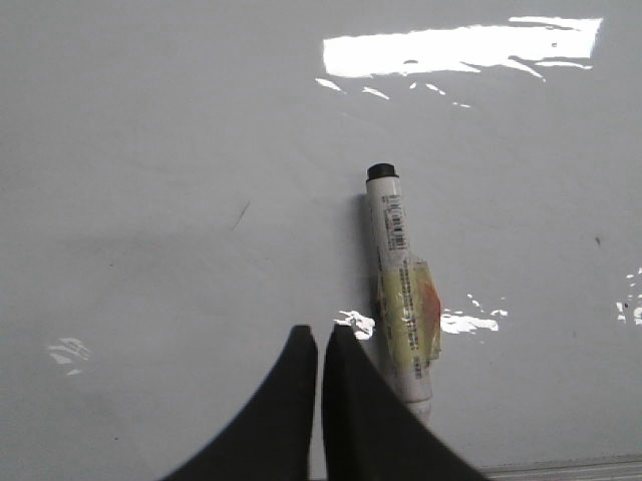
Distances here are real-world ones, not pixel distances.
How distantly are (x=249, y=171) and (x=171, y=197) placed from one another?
0.04m

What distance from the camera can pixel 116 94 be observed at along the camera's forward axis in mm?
255

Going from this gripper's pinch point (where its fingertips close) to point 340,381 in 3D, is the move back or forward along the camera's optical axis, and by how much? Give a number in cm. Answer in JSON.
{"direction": "back", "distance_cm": 2.9}

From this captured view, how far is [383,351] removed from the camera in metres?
0.24

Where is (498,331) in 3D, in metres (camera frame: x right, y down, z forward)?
(0.086, 0.054, 0.243)

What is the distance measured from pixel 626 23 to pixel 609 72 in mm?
31

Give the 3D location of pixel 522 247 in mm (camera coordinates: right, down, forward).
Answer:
(101, 13, 250)

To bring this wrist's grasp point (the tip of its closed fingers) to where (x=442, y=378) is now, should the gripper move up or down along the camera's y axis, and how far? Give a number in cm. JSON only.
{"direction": "down", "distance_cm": 4.3}

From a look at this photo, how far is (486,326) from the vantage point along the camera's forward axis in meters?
0.24

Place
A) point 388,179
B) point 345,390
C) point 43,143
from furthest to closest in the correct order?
point 43,143 → point 388,179 → point 345,390

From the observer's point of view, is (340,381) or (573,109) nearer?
(340,381)

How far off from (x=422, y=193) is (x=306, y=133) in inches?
2.66

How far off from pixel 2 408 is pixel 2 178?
0.11 metres

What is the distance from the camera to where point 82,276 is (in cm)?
24.1

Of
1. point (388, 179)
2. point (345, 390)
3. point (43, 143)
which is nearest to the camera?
point (345, 390)

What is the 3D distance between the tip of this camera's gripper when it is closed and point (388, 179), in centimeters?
12.5

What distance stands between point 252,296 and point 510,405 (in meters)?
0.13

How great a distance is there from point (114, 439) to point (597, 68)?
30.6cm

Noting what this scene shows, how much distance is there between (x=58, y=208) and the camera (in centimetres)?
24.5

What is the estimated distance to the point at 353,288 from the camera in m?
0.24

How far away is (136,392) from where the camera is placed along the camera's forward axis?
0.767ft

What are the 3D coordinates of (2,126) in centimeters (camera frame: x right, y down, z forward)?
(-16.0, -4.7, 25.0)

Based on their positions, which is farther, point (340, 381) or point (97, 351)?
point (97, 351)

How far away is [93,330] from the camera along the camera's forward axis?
0.24 metres

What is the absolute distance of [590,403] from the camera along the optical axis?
0.24 metres

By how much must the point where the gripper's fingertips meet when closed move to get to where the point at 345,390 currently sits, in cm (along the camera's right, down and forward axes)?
(0.4, -0.4, -3.2)

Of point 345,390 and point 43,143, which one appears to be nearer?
point 345,390
